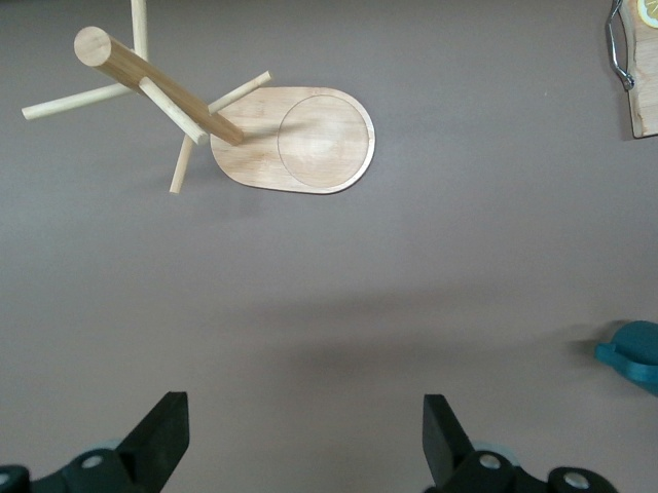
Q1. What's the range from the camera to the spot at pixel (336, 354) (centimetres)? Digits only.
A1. 55.2

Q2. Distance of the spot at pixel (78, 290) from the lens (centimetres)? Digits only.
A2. 56.9

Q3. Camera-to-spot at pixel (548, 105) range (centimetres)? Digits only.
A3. 50.4

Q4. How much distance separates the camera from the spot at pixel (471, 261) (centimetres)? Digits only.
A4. 52.8

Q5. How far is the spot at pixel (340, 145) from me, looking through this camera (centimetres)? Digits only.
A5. 51.8

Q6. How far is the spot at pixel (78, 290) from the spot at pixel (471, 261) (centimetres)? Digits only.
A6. 55.3

